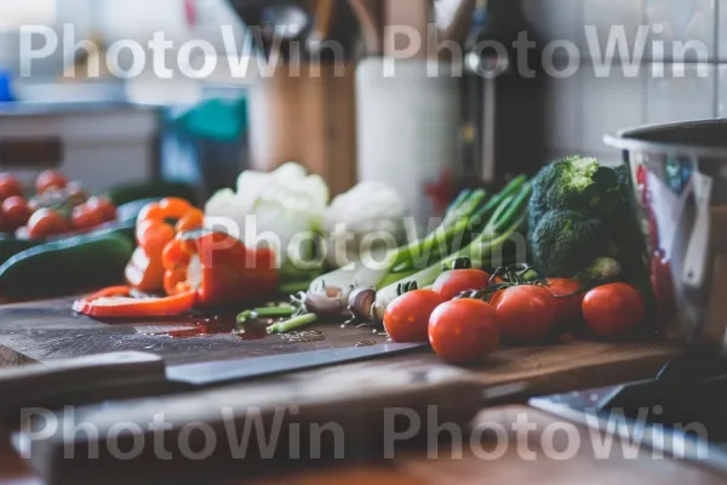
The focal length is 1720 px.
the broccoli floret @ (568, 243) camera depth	4.4 feet.
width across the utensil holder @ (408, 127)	0.4 feet.
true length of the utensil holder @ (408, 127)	0.6 feet.
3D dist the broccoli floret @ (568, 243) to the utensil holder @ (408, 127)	1.6 feet.
